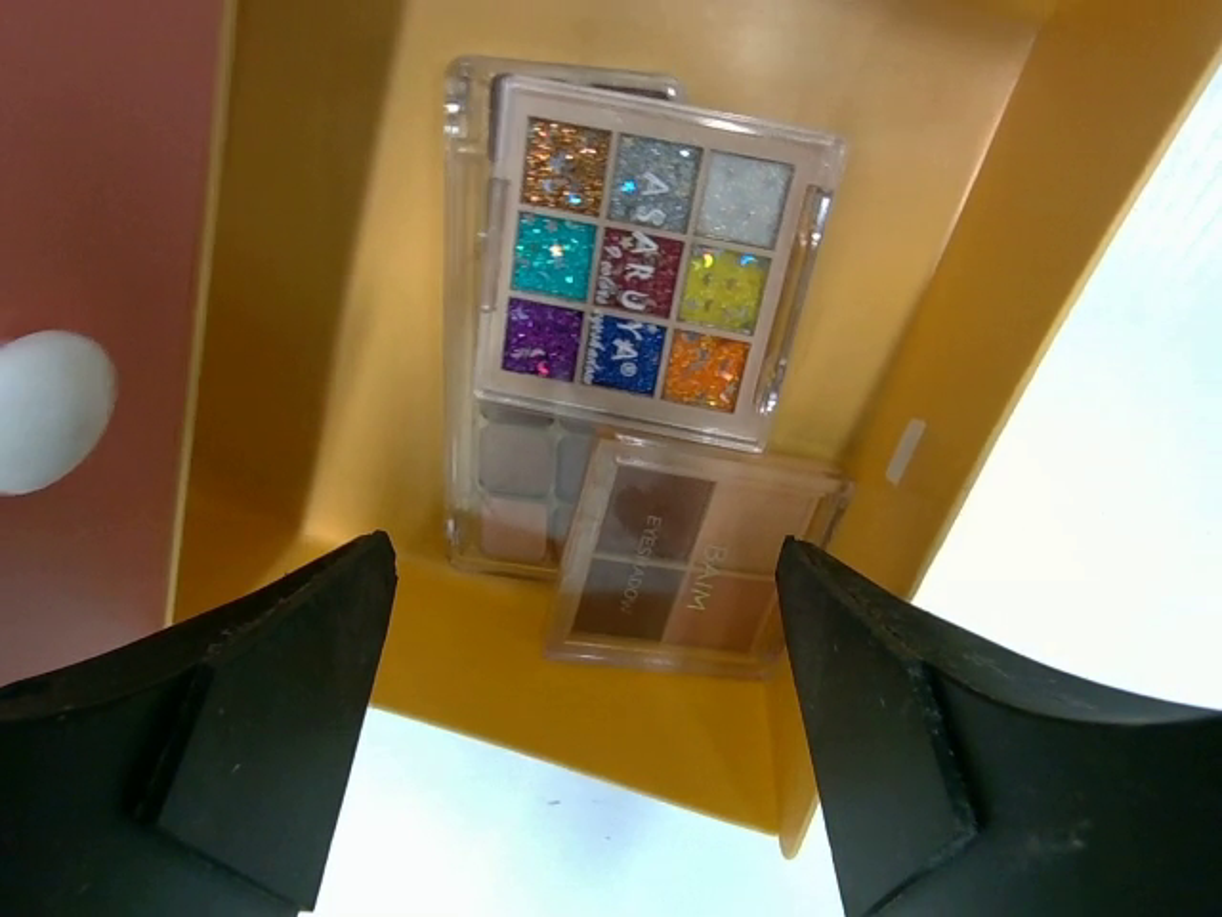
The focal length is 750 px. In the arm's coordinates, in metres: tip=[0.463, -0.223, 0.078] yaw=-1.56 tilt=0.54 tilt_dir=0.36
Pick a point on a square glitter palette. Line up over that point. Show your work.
Square glitter palette: at (655, 228)
Where the gripper would land: (626, 471)
Error right in the picture ≈ 0.008 m
Error up in the picture ≈ 0.059 m
Picture right, in the arm's axes = (cos(yaw), sin(yaw)) = (cos(-1.56), sin(-1.56)) = (0.011, -1.000)
Picture up, in the arm's axes = (-sin(yaw), cos(yaw)) = (1.000, 0.011)
Move = error right × picture right + error up × picture up = 0.008 × (0.011, -1.000) + 0.059 × (1.000, 0.011) = (0.059, -0.007) m
Goal = tip + move = (0.463, -0.223) + (0.059, -0.007) = (0.522, -0.230) m
Distance to move = √(0.059² + (-0.007)²) = 0.059 m
Lined up before moving (within 0.02 m)? 0.059 ≥ 0.02, so no
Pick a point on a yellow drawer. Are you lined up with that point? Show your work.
Yellow drawer: at (1007, 125)
Where the gripper would land: (626, 471)
Error right in the picture ≈ 0.080 m
Error up in the picture ≈ 0.079 m
Picture right, in the arm's axes = (cos(yaw), sin(yaw)) = (cos(-1.56), sin(-1.56)) = (0.011, -1.000)
Picture up, in the arm's axes = (-sin(yaw), cos(yaw)) = (1.000, 0.011)
Move = error right × picture right + error up × picture up = 0.080 × (0.011, -1.000) + 0.079 × (1.000, 0.011) = (0.080, -0.079) m
Goal = tip + move = (0.463, -0.223) + (0.080, -0.079) = (0.543, -0.302) m
Distance to move = √(0.080² + (-0.079)²) = 0.112 m
Lined up (within 0.02 m)? 0.112 ≥ 0.02, so no
